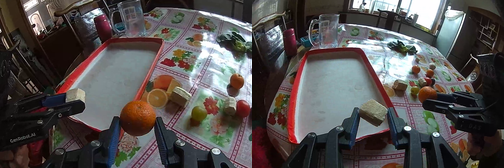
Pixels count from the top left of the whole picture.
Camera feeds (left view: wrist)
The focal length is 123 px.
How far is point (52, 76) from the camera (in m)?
1.110
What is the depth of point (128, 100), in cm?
24.4
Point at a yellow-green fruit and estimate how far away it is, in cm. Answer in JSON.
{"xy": [198, 113], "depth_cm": 17.4}
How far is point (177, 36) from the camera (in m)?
0.392
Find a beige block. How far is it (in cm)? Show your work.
Position in the image: (181, 96)
Edge pixels: (171, 91), (188, 102)
Size in pixels = √((188 − 171)² + (102 − 91)²) = 20 px
Real size ≈ 3.5 cm
Depth = focal length × real size / size in pixels = 123 × 3.5 / 20 = 21.5 cm
